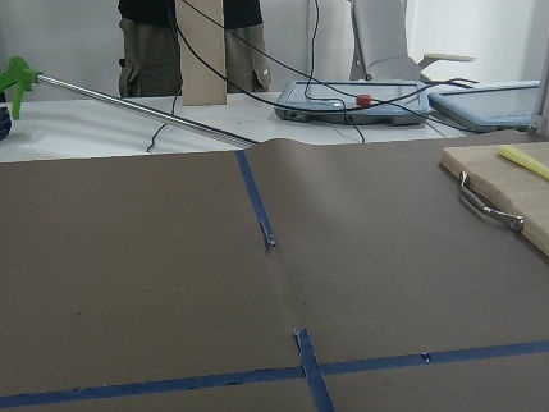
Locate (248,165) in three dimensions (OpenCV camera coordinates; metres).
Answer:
(-0.028, -0.044, 0.660)

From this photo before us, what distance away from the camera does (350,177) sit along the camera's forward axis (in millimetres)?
628

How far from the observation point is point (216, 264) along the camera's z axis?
0.461 m

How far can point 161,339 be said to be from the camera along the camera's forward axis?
37.5 centimetres

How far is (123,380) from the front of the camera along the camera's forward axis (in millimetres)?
339

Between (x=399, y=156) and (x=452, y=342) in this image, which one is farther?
(x=399, y=156)

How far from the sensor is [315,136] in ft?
3.579

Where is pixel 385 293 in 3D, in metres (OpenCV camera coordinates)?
(0.079, 0.063, 0.423)

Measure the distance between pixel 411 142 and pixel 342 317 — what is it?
0.378 meters

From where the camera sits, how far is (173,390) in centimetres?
33.1

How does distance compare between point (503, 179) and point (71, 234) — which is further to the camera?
point (503, 179)

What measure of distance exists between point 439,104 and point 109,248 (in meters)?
0.876

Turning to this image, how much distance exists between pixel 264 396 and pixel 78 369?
11.4 cm

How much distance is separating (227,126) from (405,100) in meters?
0.352

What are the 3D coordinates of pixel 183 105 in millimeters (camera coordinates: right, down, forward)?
(-193, -213, 1280)

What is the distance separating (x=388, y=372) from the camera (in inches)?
13.59

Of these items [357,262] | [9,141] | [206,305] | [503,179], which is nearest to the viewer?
[206,305]

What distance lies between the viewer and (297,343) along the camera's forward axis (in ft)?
1.216

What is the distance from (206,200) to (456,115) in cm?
71.7

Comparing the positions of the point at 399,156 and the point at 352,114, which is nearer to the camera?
the point at 399,156

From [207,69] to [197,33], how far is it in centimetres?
7.3

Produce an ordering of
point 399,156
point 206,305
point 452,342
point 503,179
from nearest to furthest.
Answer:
point 452,342
point 206,305
point 503,179
point 399,156

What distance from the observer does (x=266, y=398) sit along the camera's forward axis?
32.6 cm
